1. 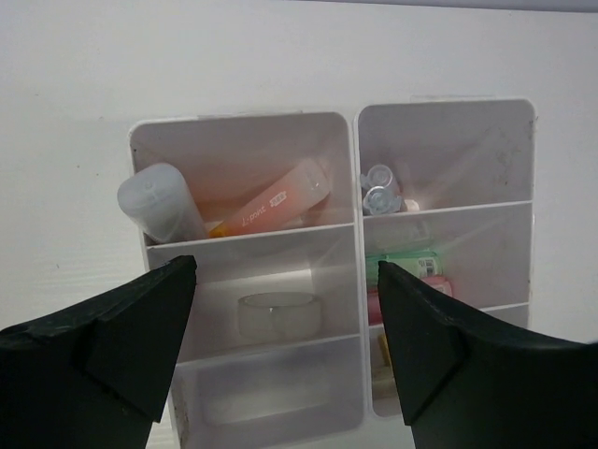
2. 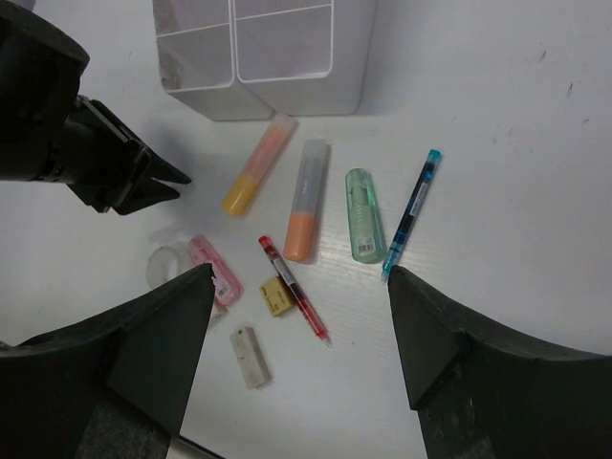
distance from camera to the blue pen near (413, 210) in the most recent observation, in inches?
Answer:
I'd estimate 12.3 inches.
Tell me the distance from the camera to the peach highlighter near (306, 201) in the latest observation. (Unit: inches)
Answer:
Approximately 13.7 inches.
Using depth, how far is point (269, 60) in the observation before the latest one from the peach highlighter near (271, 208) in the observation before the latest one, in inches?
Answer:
Roughly 7.1 inches in a straight line.
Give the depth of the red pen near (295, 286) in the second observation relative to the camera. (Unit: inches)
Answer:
It's roughly 13.6 inches from the lens.
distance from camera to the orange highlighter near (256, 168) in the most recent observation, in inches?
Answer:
The camera is 14.9 inches from the orange highlighter near (256, 168) in the most recent observation.
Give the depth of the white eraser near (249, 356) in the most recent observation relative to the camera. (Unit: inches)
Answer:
Somewhere near 13.7 inches.
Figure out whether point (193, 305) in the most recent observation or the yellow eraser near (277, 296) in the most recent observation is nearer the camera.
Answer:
Closer: point (193, 305) in the most recent observation
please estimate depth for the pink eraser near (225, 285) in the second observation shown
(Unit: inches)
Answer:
Roughly 14.5 inches from the viewpoint.
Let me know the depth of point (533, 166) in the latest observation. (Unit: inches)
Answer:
Maybe 11.4 inches.
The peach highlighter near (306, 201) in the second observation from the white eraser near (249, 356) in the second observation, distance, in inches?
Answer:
Estimated: 6.0 inches.
